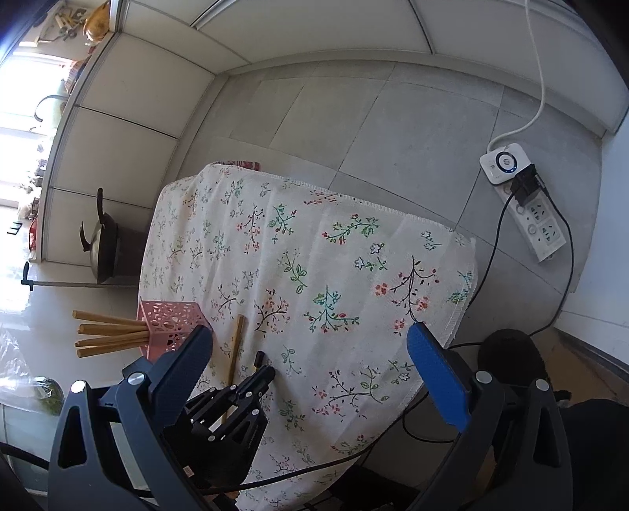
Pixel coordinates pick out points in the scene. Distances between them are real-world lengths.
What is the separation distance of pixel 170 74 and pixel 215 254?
1.144 metres

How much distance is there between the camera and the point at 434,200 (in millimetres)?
414

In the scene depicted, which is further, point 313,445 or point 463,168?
point 463,168

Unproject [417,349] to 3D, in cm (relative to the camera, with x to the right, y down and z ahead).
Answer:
(4.9, 4.1, 9.8)

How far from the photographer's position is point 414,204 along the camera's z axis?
1.435ft

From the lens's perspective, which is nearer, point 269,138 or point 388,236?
point 388,236

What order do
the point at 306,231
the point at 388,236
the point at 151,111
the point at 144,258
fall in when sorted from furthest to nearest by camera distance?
the point at 151,111, the point at 144,258, the point at 306,231, the point at 388,236

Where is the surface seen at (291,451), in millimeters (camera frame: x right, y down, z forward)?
(-23, 233, 226)

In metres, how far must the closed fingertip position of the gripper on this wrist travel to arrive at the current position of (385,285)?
0.087

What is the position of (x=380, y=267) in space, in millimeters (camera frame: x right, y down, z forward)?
(58, 6, 194)

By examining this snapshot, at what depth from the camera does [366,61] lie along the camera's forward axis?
52.1 cm

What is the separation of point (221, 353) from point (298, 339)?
0.472 feet

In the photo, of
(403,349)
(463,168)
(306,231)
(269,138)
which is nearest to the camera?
(403,349)

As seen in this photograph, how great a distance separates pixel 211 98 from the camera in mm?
1019

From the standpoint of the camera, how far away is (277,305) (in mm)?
260

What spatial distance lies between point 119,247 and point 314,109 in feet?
3.186

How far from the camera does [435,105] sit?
40.9cm

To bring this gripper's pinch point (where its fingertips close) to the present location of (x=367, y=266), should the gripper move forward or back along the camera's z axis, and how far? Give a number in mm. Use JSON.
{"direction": "forward", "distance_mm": 72}

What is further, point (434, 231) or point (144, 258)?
point (144, 258)

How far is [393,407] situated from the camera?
0.565 feet

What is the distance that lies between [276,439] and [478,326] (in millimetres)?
371

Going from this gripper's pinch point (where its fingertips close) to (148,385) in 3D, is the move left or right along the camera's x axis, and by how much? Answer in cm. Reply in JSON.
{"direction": "left", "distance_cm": 5.8}

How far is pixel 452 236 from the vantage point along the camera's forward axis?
18.1 cm

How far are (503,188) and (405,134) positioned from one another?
245 mm

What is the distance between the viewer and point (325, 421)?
20.6 cm

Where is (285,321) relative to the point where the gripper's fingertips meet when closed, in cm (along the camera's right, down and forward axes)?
(-2.8, 2.9, 12.3)
